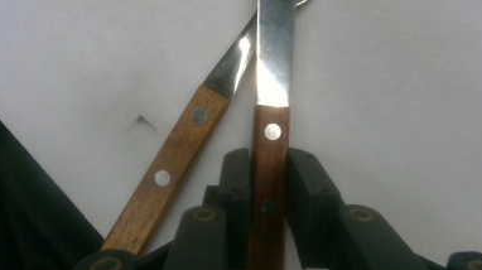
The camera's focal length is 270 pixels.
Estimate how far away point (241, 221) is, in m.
0.071
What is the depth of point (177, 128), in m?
0.102
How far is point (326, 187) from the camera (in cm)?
7.3
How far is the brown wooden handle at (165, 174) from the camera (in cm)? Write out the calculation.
Real size ≈ 1.4 cm
Endpoints: (150, 165), (182, 185)
Size in pixels = √((182 − 150)² + (185 − 165)²) = 38 px
Distance from the camera = focal length × real size ÷ size in pixels = 270 × 1.4 ÷ 38 = 9.9 cm
